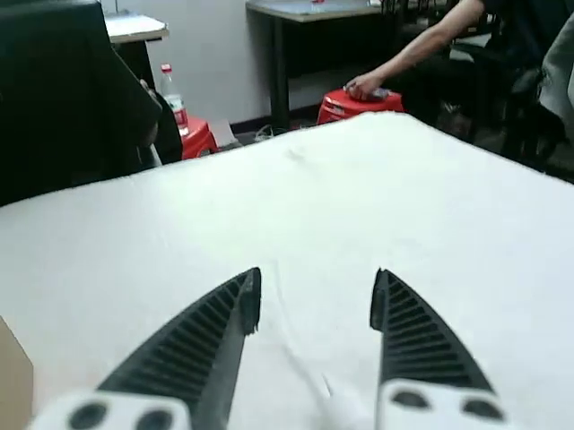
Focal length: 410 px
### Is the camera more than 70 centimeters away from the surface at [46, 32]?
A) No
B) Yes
A) No

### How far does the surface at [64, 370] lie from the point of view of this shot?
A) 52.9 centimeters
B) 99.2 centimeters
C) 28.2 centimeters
C) 28.2 centimeters

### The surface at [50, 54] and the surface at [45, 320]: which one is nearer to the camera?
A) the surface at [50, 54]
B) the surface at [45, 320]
B) the surface at [45, 320]

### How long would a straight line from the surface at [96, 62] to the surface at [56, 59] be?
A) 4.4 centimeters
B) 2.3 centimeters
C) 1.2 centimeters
A) 4.4 centimeters

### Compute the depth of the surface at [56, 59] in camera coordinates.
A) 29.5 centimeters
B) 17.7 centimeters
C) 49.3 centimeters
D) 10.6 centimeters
C) 49.3 centimeters

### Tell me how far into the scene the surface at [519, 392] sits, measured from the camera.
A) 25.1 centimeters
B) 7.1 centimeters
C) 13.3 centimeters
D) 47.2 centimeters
A) 25.1 centimeters

